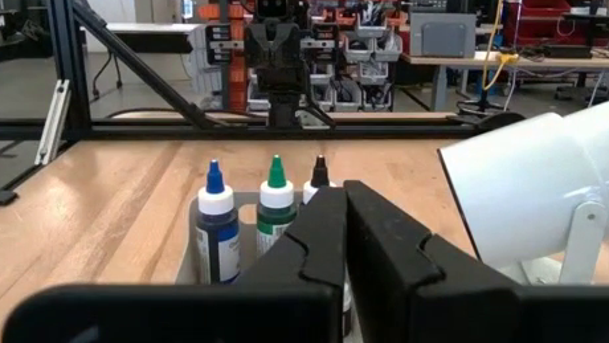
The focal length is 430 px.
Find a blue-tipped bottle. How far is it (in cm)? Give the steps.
Location: (217, 227)
Edge pixels: (196, 221), (237, 221)
Apparent span = 237 - 196 = 41 px
True span ≈ 3.0 cm
Distance from the camera = focal length * true span / apparent span = 430 * 3.0 / 41 = 31.5 cm
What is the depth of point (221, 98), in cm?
280.6
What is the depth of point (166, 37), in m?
3.284
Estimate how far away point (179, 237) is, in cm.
45.7
